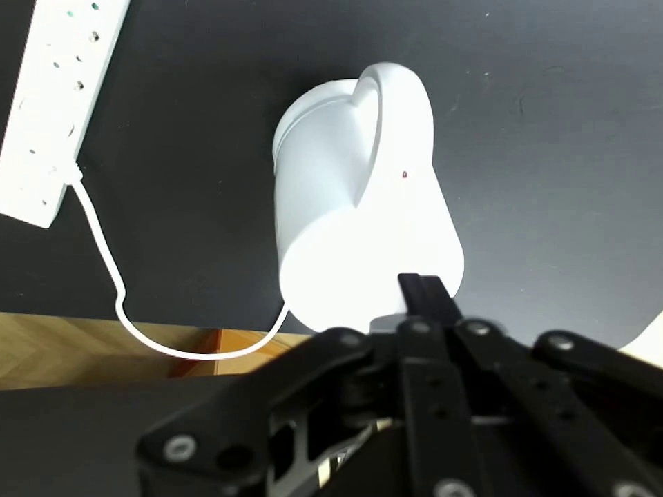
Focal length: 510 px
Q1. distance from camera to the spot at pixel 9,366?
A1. 1809 mm.

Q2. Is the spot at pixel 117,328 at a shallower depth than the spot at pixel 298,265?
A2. No.

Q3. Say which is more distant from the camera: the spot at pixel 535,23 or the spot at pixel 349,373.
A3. The spot at pixel 535,23.

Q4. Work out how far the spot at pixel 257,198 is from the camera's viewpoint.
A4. 497 mm.

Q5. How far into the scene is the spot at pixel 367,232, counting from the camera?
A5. 303 mm.

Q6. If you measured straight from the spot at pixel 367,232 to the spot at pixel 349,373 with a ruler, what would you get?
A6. 194 mm.

